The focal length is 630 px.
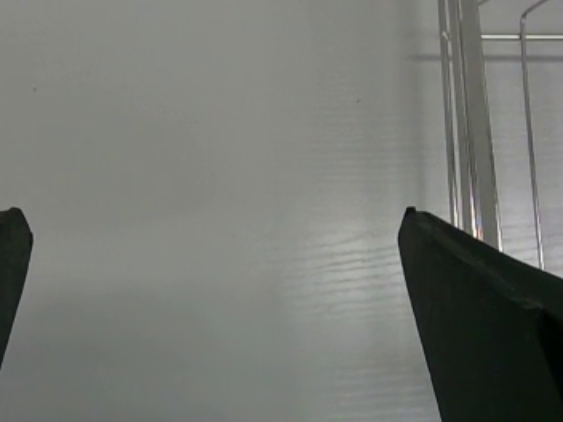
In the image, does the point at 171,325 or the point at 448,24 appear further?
the point at 448,24

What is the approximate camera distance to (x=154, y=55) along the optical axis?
1.119 feet

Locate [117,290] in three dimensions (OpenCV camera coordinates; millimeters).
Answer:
(-85, 41, 324)

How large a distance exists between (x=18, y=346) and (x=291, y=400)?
0.141 metres

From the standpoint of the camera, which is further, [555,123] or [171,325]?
[555,123]

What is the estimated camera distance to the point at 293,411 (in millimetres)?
321

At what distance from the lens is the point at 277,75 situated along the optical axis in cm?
34.3

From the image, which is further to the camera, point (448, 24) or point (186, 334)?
point (448, 24)

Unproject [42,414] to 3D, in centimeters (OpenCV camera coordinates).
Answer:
(-11.9, 10.1, 31.5)

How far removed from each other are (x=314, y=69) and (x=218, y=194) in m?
0.088

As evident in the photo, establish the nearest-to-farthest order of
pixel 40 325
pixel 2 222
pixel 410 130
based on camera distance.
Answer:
1. pixel 2 222
2. pixel 40 325
3. pixel 410 130

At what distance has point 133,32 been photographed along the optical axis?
0.342 meters

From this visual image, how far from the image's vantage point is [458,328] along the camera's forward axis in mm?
119

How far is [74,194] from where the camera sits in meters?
0.329

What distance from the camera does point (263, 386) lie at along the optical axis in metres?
0.322

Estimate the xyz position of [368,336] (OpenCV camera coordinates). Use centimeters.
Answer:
(4.3, 6.3, 32.8)

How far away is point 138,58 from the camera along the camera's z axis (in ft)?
1.117

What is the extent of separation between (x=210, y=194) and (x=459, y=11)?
0.175 m

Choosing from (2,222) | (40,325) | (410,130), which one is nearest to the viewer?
(2,222)

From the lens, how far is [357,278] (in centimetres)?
33.1

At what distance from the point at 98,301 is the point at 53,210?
2.13 inches

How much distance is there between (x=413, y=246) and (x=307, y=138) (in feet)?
0.658

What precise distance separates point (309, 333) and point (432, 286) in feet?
0.654
